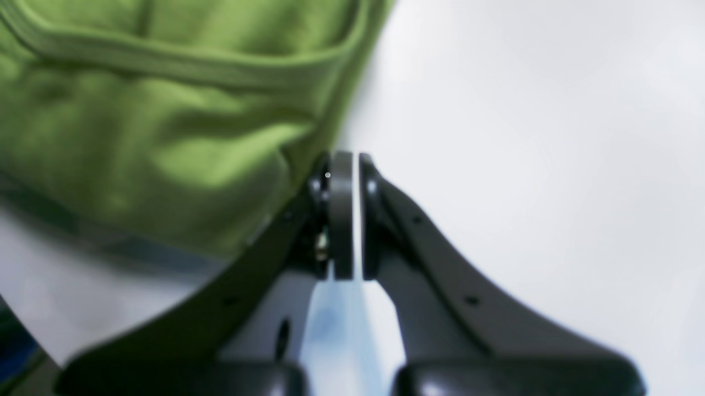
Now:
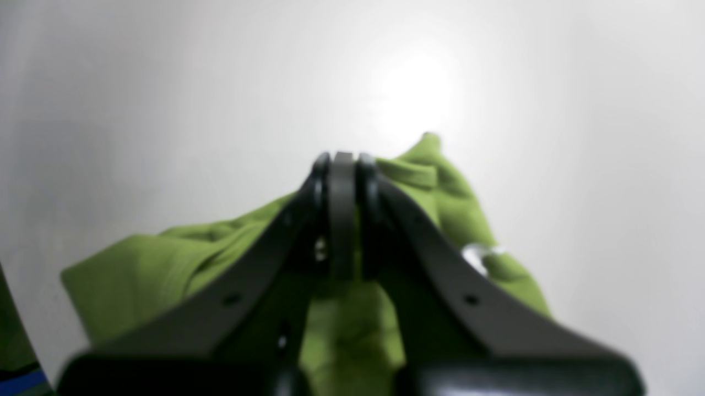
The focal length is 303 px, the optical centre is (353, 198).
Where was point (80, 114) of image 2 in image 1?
out of view
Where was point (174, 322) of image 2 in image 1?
on the gripper
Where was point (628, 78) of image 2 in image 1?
out of view
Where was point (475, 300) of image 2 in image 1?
on the gripper
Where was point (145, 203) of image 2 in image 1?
out of view
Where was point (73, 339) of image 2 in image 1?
out of view
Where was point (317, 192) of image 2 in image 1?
on the gripper
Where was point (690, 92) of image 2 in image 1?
out of view
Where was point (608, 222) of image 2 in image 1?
out of view
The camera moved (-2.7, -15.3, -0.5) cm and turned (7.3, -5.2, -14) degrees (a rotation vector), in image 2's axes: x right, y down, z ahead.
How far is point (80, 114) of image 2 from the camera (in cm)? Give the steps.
Match in image 1: out of view, so can't triangulate
Depth ≈ 17.9 cm
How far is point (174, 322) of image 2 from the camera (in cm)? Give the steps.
Match in image 1: it moves with the camera, so can't triangulate
Depth ≈ 5.2 cm
